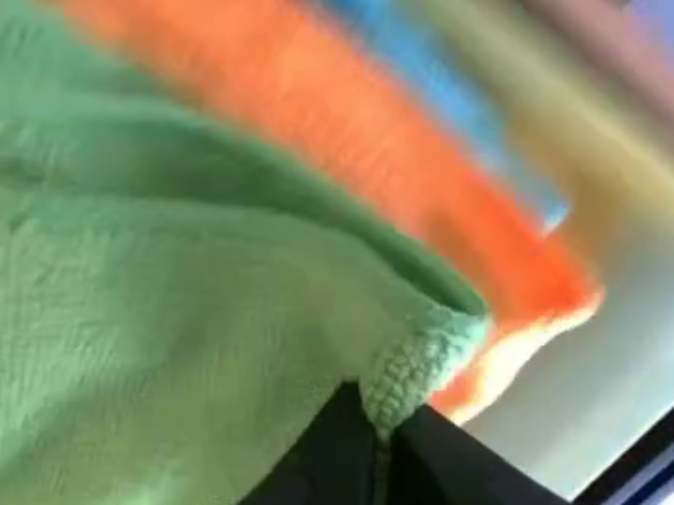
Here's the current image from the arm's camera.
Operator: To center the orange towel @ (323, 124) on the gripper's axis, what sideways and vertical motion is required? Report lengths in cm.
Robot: 0.6 to the left / 5.1 up
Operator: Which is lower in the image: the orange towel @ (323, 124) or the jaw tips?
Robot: The jaw tips
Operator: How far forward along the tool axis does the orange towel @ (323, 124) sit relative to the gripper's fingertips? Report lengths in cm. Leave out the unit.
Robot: 3.6
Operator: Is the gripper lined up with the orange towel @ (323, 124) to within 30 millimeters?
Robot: No
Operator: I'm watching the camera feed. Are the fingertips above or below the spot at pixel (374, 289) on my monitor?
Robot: Below
